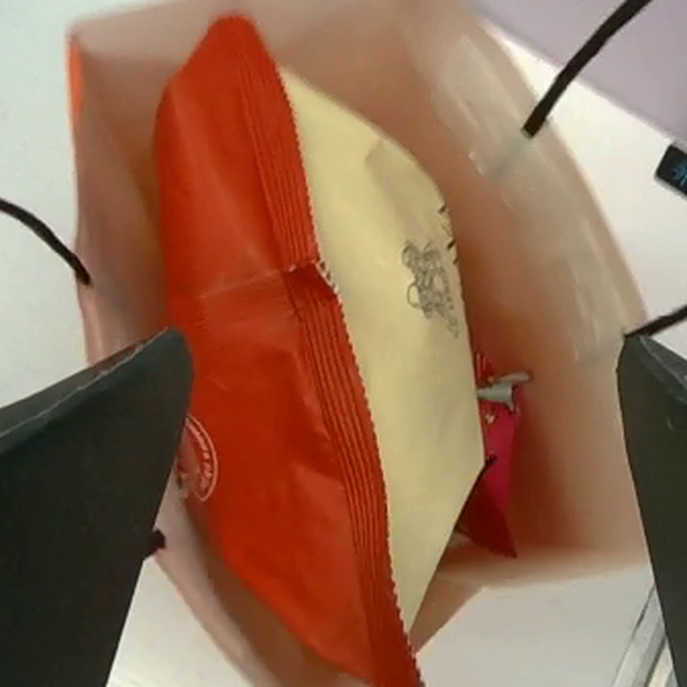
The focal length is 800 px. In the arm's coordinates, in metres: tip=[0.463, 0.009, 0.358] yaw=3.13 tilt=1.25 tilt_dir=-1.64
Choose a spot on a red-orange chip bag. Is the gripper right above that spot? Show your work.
Red-orange chip bag: pixel (276, 398)
Spot straight below the gripper: (368, 407)
Error right in the picture ~ -0.023 m
Error up in the picture ~ 0.003 m
Picture right, in the arm's axes = (cos(yaw), sin(yaw)) = (cos(3.13), sin(3.13)) = (-1.000, 0.012)
Picture up, in the arm's axes = (-sin(yaw), cos(yaw)) = (-0.012, -1.000)
Move = error right * picture right + error up * picture up = -0.023 * (-1.000, 0.012) + 0.003 * (-0.012, -1.000) = (0.023, -0.003) m
Goal = tip + move = (0.463, 0.009) + (0.023, -0.003) = (0.486, 0.006) m
Distance to move = sqrt(0.023**2 + (-0.003)**2) = 0.023 m
Lined up (within 0.02 m)? 0.023 >= 0.02, so no
